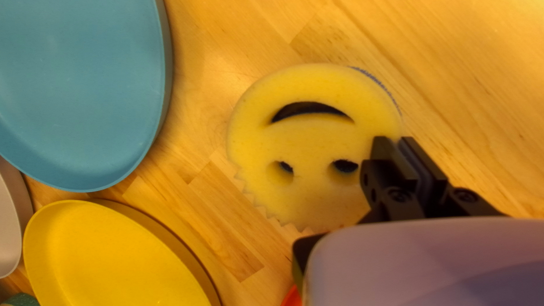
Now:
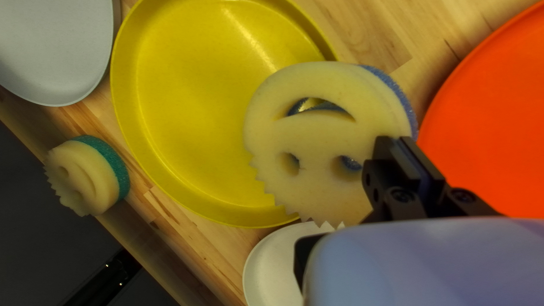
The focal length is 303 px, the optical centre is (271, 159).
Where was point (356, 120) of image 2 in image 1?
moved
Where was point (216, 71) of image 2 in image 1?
[112, 260]
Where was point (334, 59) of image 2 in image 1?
[192, 272]
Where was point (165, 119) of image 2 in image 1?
[80, 290]
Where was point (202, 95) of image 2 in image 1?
[105, 276]
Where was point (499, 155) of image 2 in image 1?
out of view
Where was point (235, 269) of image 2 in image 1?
out of view
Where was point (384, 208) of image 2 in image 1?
on the gripper
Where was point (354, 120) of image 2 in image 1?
moved
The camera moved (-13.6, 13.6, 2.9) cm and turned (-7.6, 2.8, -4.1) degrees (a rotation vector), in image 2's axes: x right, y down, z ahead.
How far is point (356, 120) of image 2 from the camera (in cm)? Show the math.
Same point in image 1: it moved, so can't triangulate
Depth ≈ 15.1 cm
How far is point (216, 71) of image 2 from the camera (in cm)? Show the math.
Same point in image 1: (112, 260)
Lens distortion: small
With the camera's turn undone = (112, 260) rotated by (7.6, -2.8, 4.1) degrees = (93, 207)
Disparity in y = 207 − 71 = 136 px
Pixels from centre = 207 − 159 = 48 px
Depth = (focal length × move down − pixels from centre × move ahead) ÷ disparity = (303 × 13.6 − 48 × 2.9) ÷ 136 = (4120.8 − 139.2) ÷ 136 = 3981.6 ÷ 136 = 29.3 cm
